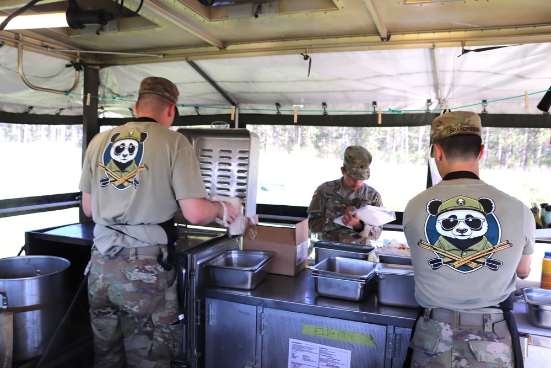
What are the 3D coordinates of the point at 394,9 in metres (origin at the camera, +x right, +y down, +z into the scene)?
(0.71, -1.05, 2.29)

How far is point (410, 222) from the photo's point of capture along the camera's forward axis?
160 centimetres

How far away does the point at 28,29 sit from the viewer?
9.42 ft

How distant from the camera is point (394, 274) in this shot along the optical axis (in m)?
1.83

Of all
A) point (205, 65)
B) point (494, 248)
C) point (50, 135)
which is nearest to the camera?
point (494, 248)

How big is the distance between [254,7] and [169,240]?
1546mm

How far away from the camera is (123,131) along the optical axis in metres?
2.01

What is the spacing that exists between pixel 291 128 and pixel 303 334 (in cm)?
298

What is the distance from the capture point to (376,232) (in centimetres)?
343

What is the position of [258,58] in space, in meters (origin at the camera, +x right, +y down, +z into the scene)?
(-0.15, -1.05, 3.20)

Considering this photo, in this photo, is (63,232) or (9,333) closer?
(9,333)

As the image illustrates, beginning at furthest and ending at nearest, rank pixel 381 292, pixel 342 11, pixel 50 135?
1. pixel 50 135
2. pixel 342 11
3. pixel 381 292

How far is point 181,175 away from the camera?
189cm

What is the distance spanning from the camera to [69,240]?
242 centimetres

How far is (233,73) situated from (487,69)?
2.12 metres

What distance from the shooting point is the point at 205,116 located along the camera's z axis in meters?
4.73

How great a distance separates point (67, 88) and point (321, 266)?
3.30m

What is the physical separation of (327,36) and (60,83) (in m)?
2.71

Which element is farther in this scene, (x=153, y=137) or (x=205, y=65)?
(x=205, y=65)

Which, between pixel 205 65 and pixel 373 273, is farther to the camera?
pixel 205 65

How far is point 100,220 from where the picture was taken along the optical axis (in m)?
1.98

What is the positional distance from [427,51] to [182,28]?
5.88ft

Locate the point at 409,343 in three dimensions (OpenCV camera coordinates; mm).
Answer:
(616, 734, 1761)
